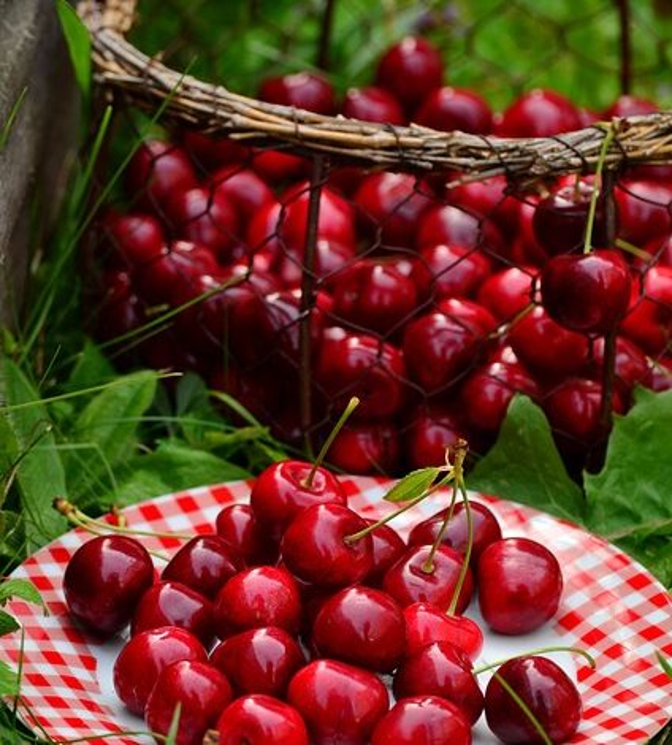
(1) Check whether the width of the cherry seen at (106, 582) is under 40mm. (yes/no)
Solution: Yes
(2) How wide does the green leaf seen at (528, 465) measure? Measure in millimetres.
Solution: Somewhere near 36mm.
(3) Find the depth of the red cherry seen at (460, 530). Measure in millimetres.
Solution: About 595mm.
(4) Length of the red cherry seen at (460, 530)? Measure in millimetres.
Solution: It's 24mm long.
(5) How long is the green cherry stem seen at (596, 189), as best you can tell? Measure in millimetres.
Solution: 36mm end to end.
(6) Not the pixel distance, the real one: how far is the cherry seen at (106, 582) from the red cherry seen at (460, 530)? Measure in millimetres.
Solution: Roughly 95mm in a straight line.
